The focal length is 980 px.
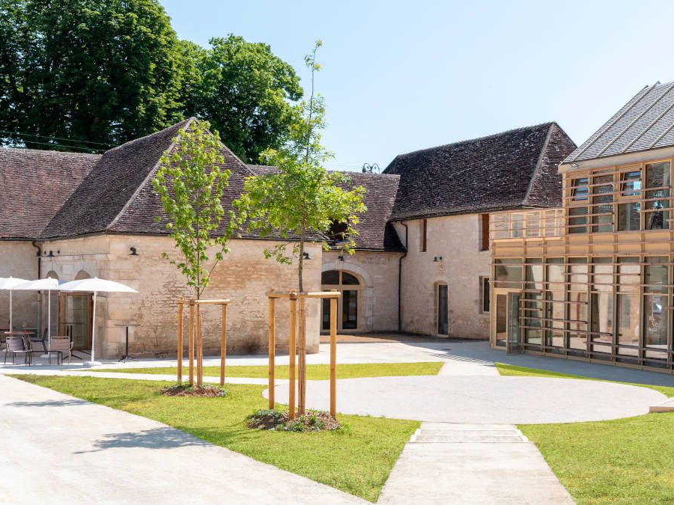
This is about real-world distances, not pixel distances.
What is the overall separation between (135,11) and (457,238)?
721 inches

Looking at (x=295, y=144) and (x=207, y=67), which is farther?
(x=207, y=67)

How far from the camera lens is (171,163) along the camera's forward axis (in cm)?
1875

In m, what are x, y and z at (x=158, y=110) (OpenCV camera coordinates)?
(-7.49, -6.04, 43.13)

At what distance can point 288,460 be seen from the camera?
10272mm

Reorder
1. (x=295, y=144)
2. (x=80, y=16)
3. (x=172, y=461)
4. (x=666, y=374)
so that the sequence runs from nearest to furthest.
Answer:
(x=172, y=461) → (x=295, y=144) → (x=666, y=374) → (x=80, y=16)

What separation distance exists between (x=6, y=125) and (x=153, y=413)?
33997 millimetres

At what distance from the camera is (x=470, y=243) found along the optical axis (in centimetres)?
3353

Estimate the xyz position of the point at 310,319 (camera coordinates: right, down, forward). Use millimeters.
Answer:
(-673, 1765, 26368)

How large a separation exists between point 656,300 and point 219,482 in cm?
1554

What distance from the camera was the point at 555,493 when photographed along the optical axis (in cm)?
841

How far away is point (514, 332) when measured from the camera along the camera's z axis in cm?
2763

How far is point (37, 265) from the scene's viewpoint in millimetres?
31795

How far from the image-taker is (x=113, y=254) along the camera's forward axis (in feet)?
82.8

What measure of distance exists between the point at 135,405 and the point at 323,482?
21.9ft

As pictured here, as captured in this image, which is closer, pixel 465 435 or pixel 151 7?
pixel 465 435

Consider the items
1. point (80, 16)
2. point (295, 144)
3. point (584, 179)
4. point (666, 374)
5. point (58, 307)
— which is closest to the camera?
point (295, 144)

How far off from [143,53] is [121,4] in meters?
2.27

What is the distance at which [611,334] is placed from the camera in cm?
2390

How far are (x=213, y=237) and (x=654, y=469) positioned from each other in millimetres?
17877

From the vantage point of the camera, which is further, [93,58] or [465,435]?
[93,58]

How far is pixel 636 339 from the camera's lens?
23.0 m

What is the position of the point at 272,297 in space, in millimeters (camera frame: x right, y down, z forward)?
(-829, 595, 13255)
